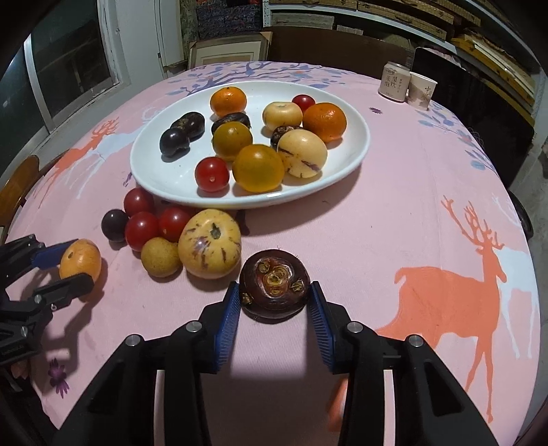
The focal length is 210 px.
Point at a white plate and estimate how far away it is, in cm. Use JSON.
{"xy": [172, 182], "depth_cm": 17.7}
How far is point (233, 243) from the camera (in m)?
0.120
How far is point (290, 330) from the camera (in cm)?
11.5
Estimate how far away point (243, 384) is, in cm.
9.6
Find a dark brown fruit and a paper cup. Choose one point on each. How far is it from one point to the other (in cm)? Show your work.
Dark brown fruit: at (274, 281), depth ~ 11.1 cm
Paper cup: at (421, 85), depth ~ 29.2 cm
Difference in the image plane ~ 47.7 cm
Depth difference = 29.2 - 11.1 = 18.1 cm
Straight-line distance = sqrt(difference in the image plane**2 + depth difference**2) = sqrt(47.7**2 + 18.1**2) = 51.0 cm
